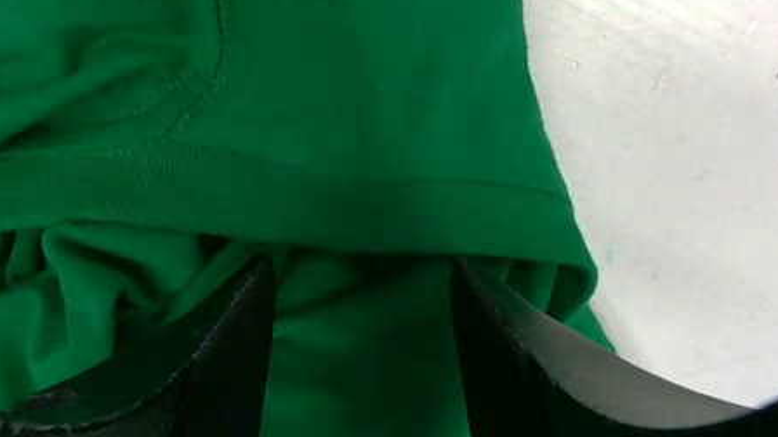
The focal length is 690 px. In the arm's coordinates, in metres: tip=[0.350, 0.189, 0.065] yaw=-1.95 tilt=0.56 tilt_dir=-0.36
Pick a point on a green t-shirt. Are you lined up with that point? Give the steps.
Green t-shirt: pixel (172, 16)
Spot straight below the gripper: (363, 245)
Offset right in the image ≈ -0.039 m
Offset up in the image ≈ 0.050 m
Image right, in the arm's axes = (cos(yaw), sin(yaw)) = (cos(-1.95), sin(-1.95)) = (-0.370, -0.929)
Image up, in the arm's axes = (-sin(yaw), cos(yaw)) = (0.929, -0.370)
Move = offset right × image right + offset up × image up = -0.039 × (-0.370, -0.929) + 0.050 × (0.929, -0.370) = (0.061, 0.018) m
New position = tip + move = (0.350, 0.189) + (0.061, 0.018) = (0.411, 0.207) m
Length of the move = √(0.061² + 0.018²) = 0.064 m
Lined up (within 0.02 m)? 0.064 ≥ 0.02, so no
